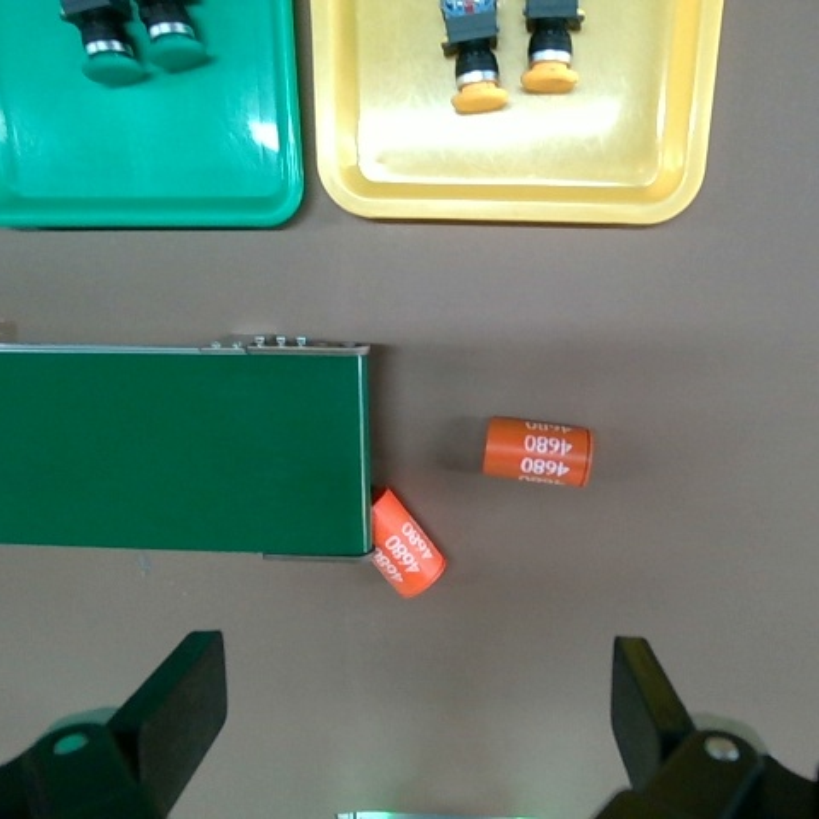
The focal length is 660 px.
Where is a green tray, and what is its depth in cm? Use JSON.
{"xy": [123, 169], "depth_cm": 48.5}
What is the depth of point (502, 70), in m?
0.458
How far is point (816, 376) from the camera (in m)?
0.505
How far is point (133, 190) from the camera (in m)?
0.487
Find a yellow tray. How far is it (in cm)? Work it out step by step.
Pixel: (516, 180)
Endpoints: (316, 112), (710, 112)
Apparent span = 710 - 316 = 394 px
Real span ≈ 26.6 cm
Distance = focal length · real span / apparent span = 660 · 26.6 / 394 = 44.6 cm
